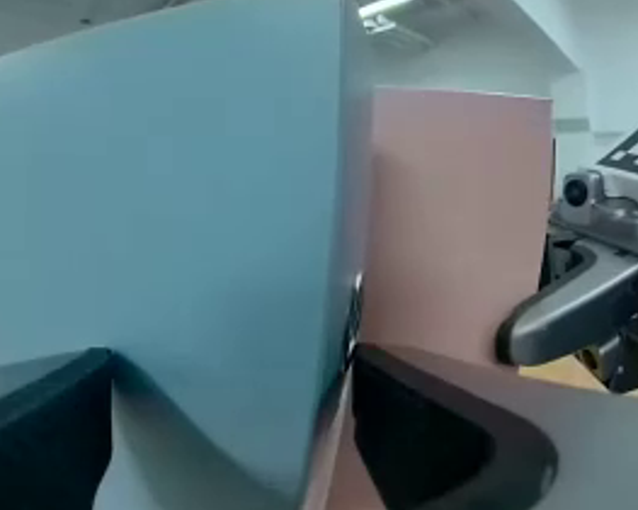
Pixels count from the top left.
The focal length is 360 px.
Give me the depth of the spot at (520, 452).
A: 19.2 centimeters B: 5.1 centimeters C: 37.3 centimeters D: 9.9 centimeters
B
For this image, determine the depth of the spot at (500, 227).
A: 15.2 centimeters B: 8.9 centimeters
A
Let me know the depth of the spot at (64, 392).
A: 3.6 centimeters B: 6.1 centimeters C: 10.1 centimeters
B
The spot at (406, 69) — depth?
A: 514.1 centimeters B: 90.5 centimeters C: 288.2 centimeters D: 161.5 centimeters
A
